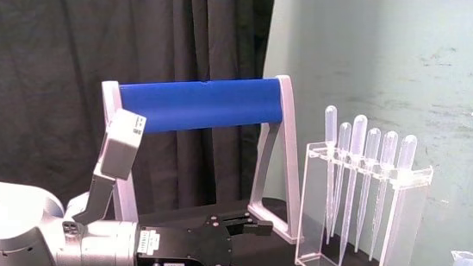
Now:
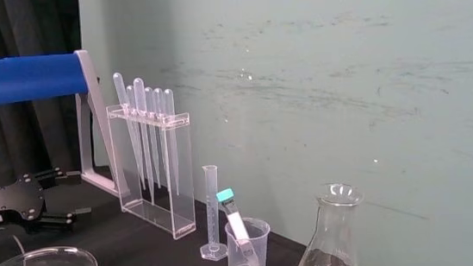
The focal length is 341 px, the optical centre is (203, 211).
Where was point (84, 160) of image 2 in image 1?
[256, 191]
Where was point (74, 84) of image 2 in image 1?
[270, 112]
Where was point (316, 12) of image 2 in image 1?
out of view
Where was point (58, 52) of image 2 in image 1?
[246, 74]
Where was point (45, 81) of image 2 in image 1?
[241, 108]
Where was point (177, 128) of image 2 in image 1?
[412, 188]
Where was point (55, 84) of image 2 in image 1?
[250, 111]
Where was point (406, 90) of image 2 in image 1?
out of view
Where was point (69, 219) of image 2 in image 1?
out of view
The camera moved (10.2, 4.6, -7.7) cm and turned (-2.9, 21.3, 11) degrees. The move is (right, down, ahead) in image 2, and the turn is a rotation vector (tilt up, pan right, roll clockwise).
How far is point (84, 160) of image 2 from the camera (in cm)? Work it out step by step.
Same point in image 1: (256, 191)
Lens distortion: small
Without the rotation = (256, 191) rotated by (2.9, -21.3, -11) degrees = (122, 176)
Disparity in x = 122 − 84 = 38 px
Pixels from centre = 122 − 203 = -81 px
Depth = (focal length × move right − pixels from centre × move ahead) / disparity = (341 × 10.2 − (-81) × (-7.7)) / 38 = (3478.2 − 623.7) / 38 = 2854.5 / 38 = 75.1 cm
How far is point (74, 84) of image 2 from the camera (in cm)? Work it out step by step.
Same point in image 1: (270, 112)
Lens distortion: small
Without the rotation = (270, 112) rotated by (2.9, -21.3, -11) degrees = (120, 93)
Disparity in x = 120 − 74 = 46 px
Pixels from centre = 120 − 203 = -83 px
Depth = (focal length × move right − pixels from centre × move ahead) / disparity = (341 × 10.2 − (-83) × (-7.7)) / 46 = (3478.2 − 639.1) / 46 = 2839.1 / 46 = 61.7 cm
